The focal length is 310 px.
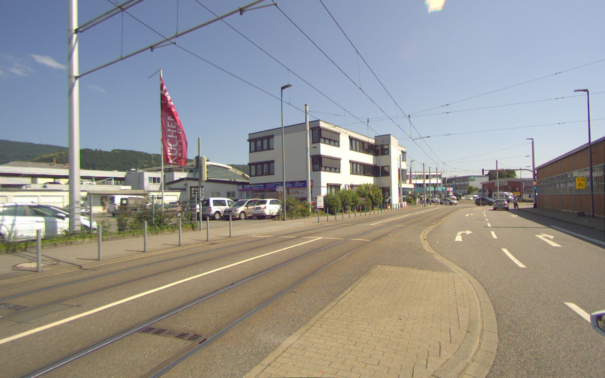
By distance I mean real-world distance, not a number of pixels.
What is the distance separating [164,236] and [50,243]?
136 inches

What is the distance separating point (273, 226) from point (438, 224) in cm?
933

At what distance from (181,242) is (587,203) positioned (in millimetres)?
28165

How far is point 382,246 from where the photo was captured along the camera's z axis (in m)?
9.45

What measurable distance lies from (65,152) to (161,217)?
4.41m

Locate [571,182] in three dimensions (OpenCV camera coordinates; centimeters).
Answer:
(2120, -68, 2468)

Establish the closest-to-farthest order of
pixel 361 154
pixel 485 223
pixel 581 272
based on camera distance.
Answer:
pixel 581 272 < pixel 485 223 < pixel 361 154

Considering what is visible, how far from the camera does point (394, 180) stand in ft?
179

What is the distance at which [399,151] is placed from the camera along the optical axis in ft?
199

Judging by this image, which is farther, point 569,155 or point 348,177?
point 348,177

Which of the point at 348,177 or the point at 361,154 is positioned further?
the point at 361,154

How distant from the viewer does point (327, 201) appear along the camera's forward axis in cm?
2958

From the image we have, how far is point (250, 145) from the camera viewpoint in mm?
46572

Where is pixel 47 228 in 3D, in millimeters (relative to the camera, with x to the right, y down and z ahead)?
(-8955, 1230, 10793)

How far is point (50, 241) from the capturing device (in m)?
9.79

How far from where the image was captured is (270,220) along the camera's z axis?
1962 cm

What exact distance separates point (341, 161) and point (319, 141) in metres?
5.97

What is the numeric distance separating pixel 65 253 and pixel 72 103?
5135 millimetres

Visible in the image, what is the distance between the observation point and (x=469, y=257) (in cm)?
814

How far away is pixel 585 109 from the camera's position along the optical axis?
23185 mm

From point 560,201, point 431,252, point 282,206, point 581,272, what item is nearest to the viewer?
point 581,272

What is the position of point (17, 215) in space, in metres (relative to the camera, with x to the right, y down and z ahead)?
(-9.38, 0.77, 10.13)

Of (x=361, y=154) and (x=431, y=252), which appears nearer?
(x=431, y=252)
